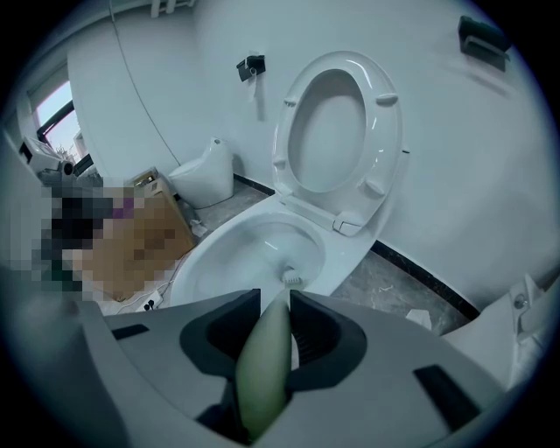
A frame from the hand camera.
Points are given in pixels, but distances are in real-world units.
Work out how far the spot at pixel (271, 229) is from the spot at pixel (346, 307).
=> They're about 435 millimetres apart.
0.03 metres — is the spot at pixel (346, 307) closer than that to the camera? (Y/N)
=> N
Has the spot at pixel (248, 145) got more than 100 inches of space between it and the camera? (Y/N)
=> N
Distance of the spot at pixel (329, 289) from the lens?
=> It's roughly 241 millimetres from the lens.
